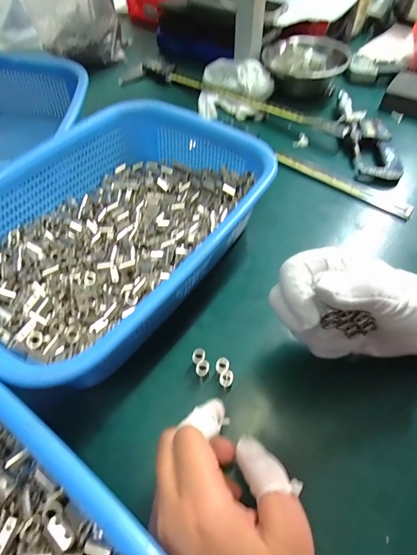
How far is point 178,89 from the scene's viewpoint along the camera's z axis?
0.56 metres

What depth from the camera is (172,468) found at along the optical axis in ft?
0.56

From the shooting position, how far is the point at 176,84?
1.836 feet

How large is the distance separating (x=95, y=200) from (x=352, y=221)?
0.895ft

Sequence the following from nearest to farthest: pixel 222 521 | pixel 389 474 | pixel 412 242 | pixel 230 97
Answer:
pixel 222 521
pixel 389 474
pixel 412 242
pixel 230 97

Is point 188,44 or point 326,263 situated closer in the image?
point 326,263

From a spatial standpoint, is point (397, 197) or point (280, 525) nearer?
point (280, 525)

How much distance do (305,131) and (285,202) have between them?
134mm

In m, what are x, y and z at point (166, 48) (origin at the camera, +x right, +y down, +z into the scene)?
(-0.079, -0.437, 0.635)

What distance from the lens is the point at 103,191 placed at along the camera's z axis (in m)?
0.37

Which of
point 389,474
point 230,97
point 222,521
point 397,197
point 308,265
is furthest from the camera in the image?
point 230,97

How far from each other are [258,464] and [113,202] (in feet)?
0.93

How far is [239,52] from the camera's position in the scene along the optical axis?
51.8 centimetres

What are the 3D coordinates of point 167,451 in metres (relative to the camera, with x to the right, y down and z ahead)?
(-0.022, 0.095, 0.181)

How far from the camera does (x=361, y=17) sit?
0.66 metres

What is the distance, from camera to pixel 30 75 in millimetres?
441

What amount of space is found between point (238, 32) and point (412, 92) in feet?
0.89

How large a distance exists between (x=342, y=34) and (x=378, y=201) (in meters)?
0.55

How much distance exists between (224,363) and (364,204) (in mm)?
251

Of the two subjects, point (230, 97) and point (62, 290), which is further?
point (230, 97)

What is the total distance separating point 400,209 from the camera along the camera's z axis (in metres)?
0.36

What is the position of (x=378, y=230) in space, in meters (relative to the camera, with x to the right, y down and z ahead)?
(0.179, -0.050, 0.351)

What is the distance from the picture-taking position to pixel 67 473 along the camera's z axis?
0.531 ft
